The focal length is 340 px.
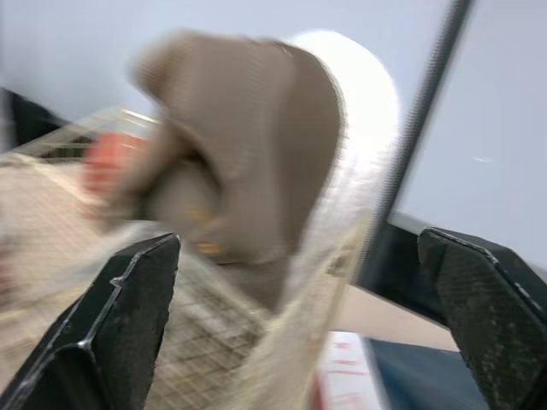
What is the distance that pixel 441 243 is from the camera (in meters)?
0.09

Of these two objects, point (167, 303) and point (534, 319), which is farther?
point (167, 303)

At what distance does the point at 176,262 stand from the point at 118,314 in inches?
1.45

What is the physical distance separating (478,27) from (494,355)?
67.6cm

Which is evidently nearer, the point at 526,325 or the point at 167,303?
the point at 526,325

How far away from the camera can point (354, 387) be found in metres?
0.31

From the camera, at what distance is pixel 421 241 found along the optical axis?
99mm

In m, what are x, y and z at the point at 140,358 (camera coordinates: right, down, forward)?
(-0.029, 0.033, 0.073)

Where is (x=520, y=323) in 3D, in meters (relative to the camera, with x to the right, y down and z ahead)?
(0.046, 0.021, 0.061)

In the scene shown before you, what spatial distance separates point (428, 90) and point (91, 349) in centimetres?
69.0

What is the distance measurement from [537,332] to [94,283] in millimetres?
83

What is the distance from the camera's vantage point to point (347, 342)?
35.6 cm

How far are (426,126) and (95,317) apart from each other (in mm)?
678

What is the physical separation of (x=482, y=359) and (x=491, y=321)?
0.01 meters

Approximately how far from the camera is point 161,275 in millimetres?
86

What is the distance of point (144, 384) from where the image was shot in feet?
0.25

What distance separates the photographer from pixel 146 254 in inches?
3.05

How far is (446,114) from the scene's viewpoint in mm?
609

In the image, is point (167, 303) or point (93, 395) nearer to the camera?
point (93, 395)

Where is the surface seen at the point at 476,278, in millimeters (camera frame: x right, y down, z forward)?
(46, 16, 74)

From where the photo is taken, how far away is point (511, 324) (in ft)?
0.21
